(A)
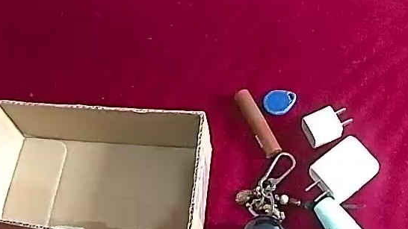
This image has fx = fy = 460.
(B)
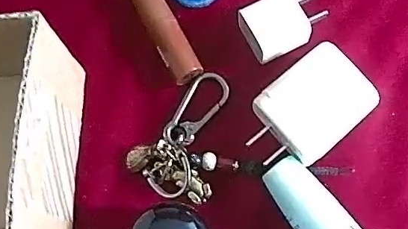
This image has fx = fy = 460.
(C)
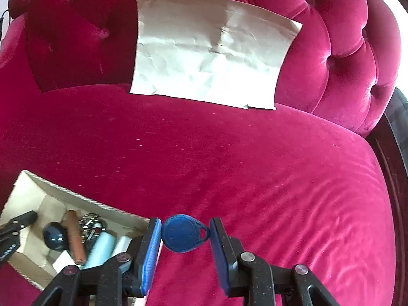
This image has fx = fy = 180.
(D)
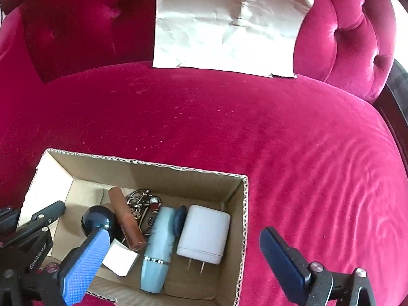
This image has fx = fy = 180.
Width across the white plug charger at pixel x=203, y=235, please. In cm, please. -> 4.2 cm.
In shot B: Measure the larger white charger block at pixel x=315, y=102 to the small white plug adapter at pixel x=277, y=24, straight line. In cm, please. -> 4.6 cm.
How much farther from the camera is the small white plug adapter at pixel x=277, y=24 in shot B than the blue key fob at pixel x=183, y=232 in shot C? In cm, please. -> 11.7 cm.
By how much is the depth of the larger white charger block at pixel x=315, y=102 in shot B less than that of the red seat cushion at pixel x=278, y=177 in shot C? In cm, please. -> 4.0 cm.
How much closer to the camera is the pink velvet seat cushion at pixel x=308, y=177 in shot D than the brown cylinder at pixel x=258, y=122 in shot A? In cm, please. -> 22.8 cm.
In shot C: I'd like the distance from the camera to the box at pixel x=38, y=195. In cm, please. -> 21.1 cm.
